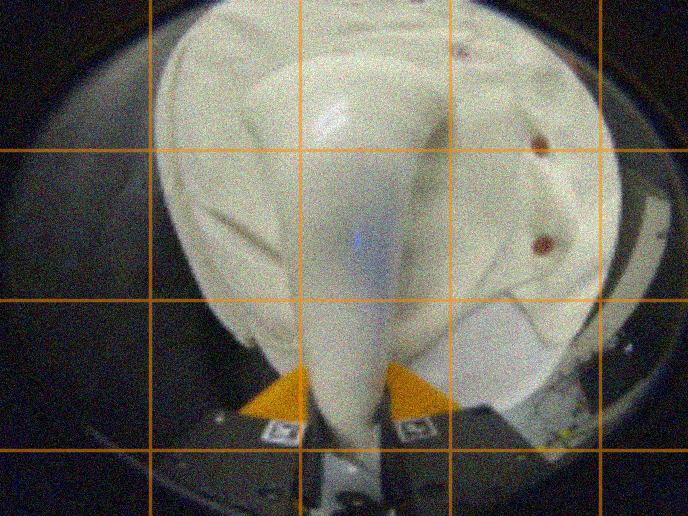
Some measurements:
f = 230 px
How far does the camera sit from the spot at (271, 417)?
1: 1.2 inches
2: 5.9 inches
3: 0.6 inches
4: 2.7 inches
4

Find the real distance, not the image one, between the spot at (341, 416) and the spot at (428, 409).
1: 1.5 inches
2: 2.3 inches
1

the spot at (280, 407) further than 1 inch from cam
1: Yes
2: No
1

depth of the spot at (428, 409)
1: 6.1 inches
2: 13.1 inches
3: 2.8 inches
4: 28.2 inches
3

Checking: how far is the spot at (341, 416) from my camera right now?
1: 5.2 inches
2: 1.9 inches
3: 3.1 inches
3

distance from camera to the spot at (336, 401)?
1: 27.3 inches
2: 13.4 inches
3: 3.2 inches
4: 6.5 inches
3

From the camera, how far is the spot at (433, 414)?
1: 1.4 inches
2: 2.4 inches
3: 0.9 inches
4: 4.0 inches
2

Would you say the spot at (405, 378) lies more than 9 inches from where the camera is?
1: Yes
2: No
2

